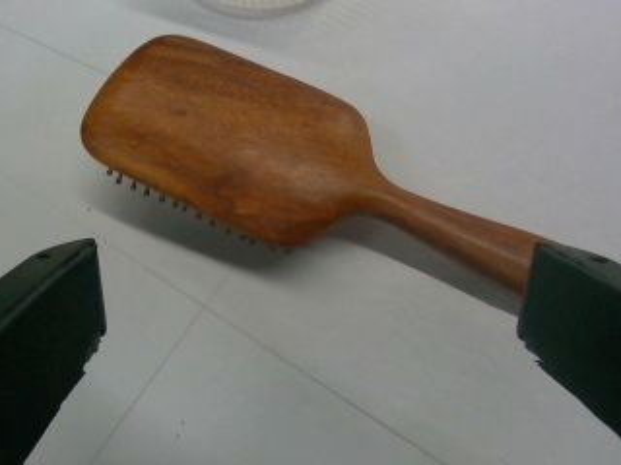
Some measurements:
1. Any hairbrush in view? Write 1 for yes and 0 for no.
1
